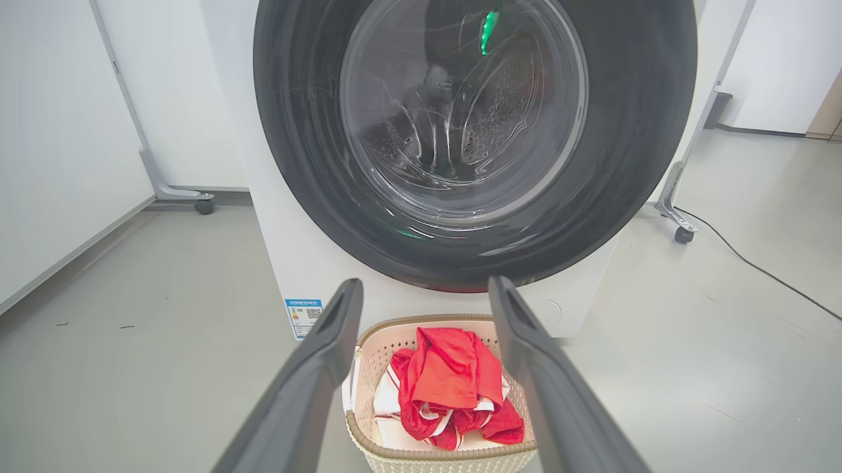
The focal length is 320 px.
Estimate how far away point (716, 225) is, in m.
1.093
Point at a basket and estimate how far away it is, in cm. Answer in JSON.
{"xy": [390, 336], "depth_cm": 49.5}
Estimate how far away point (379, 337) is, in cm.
48.5
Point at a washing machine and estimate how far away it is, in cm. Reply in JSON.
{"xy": [457, 125], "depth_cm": 44.3}
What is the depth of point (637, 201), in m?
0.343
